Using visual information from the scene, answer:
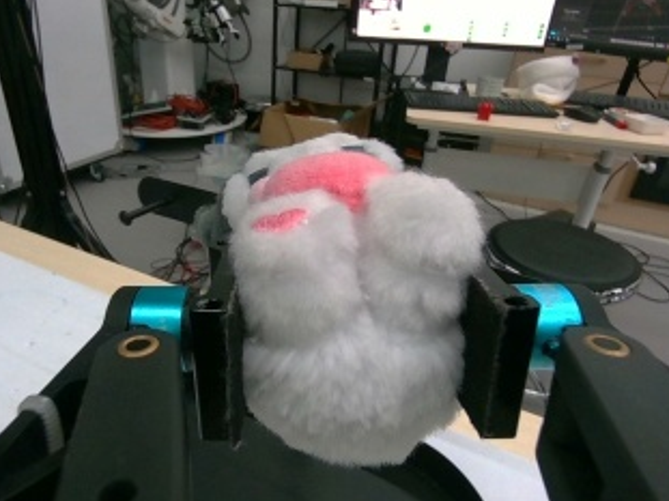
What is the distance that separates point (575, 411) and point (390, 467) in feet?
1.01

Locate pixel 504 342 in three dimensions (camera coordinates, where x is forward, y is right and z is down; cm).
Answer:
(7.9, 2.7, 1.5)

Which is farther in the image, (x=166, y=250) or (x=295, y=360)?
(x=166, y=250)

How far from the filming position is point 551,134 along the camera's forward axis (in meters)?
1.26

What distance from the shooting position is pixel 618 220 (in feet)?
7.55

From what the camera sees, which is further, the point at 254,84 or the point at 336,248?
the point at 254,84

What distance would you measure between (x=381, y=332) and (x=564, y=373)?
2.9cm

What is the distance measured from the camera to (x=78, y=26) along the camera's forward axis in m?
2.00

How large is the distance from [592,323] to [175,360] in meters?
0.07

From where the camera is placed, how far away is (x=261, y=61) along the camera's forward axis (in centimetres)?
324.8

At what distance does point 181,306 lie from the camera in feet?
0.26

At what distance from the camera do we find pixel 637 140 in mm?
1249

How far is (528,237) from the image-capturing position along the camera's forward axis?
3.696ft

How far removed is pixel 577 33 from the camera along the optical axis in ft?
4.91

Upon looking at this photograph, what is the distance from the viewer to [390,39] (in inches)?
60.39

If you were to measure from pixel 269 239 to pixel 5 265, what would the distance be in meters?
0.57

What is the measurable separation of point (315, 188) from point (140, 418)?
0.05 m

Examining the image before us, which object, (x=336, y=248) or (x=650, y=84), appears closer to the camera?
(x=336, y=248)

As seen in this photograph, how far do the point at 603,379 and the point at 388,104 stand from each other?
9.360 feet

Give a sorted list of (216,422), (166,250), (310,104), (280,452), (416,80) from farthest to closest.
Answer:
(310,104) > (166,250) > (416,80) > (280,452) > (216,422)

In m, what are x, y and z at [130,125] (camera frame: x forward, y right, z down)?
(2.654, -1.207, -0.737)

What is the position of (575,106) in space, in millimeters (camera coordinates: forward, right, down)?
(1496, 735, -443)

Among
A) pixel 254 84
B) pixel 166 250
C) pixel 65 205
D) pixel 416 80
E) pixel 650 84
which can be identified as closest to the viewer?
pixel 65 205
